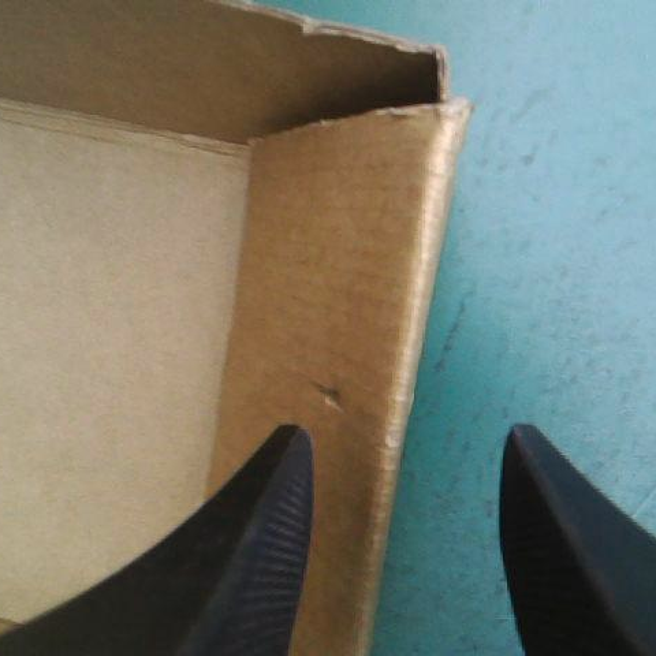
Relative to the gripper's current aim, how far over and up or down is the box at (207,185) in cm? left: 6.6 cm / up: 2.7 cm
Give the along-axis distance from the fingertip plane to the box at (207,185). (Unit: cm) 12.6 cm
